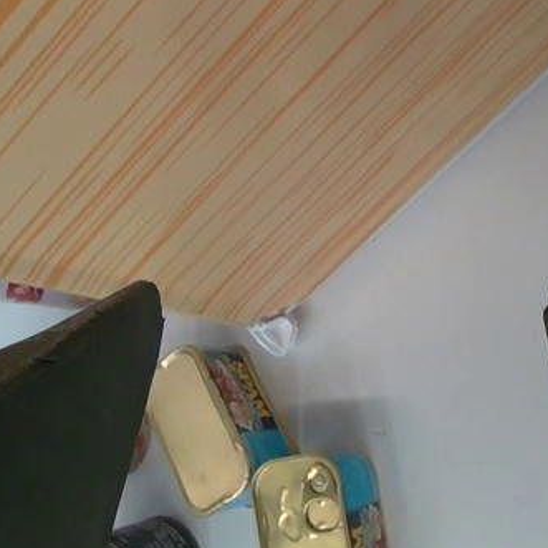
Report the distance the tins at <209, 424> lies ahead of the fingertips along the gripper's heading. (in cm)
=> 6.1
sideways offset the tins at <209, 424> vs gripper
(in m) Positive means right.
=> -0.084
